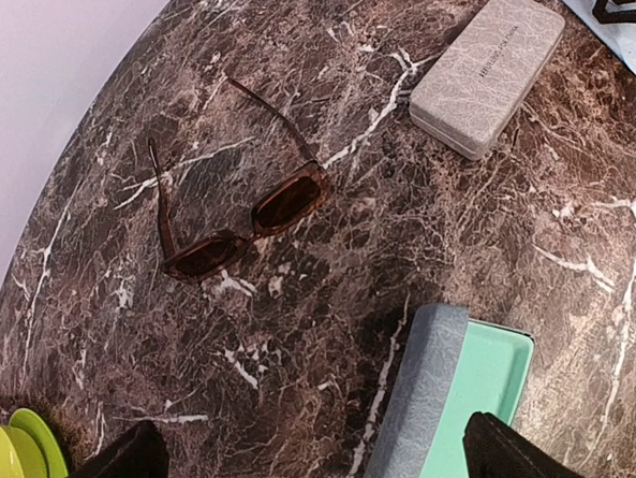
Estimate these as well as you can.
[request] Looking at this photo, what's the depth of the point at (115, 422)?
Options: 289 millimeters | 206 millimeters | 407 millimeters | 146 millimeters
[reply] 289 millimeters
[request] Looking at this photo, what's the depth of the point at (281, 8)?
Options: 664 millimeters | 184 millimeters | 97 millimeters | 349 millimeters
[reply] 349 millimeters
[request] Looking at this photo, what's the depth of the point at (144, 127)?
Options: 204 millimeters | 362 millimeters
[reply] 362 millimeters
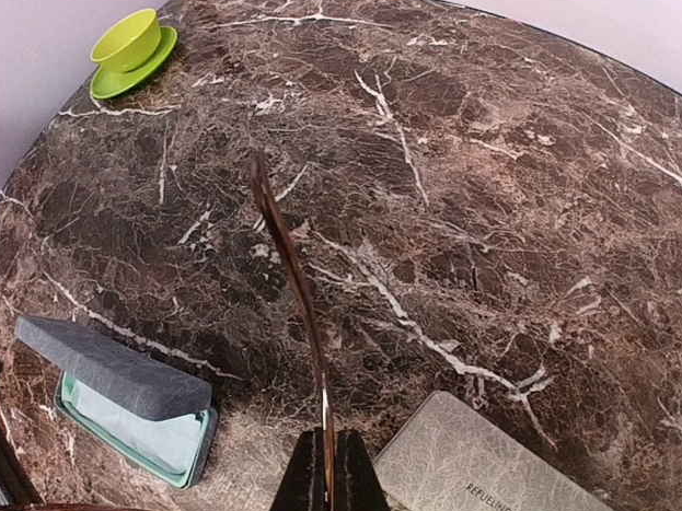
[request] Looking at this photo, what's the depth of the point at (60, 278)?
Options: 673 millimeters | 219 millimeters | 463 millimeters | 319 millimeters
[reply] 319 millimeters
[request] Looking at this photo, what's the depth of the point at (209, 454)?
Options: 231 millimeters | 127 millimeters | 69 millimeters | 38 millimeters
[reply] 231 millimeters
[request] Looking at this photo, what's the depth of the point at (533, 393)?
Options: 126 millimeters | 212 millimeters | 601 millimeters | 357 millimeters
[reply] 212 millimeters
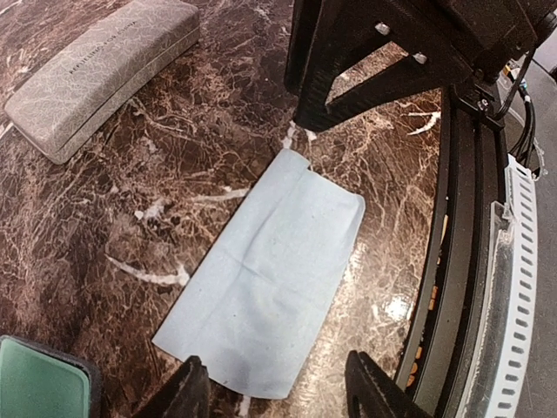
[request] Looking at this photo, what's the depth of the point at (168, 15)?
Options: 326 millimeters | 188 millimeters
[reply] 188 millimeters
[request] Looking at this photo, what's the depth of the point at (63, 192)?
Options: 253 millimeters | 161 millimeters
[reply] 161 millimeters
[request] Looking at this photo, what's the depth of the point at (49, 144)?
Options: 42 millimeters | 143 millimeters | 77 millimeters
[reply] 143 millimeters
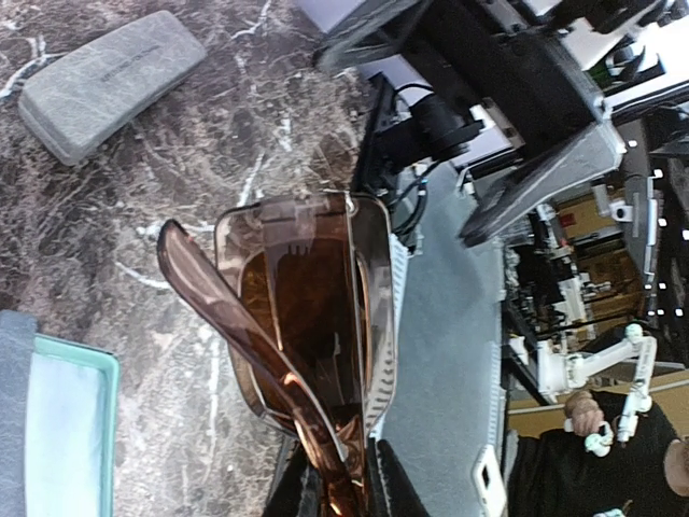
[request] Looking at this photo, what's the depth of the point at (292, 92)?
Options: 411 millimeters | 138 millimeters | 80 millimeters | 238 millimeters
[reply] 411 millimeters
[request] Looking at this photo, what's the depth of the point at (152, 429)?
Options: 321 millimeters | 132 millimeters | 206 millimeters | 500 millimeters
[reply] 206 millimeters
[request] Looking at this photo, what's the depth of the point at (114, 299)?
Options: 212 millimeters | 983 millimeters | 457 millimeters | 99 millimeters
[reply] 212 millimeters
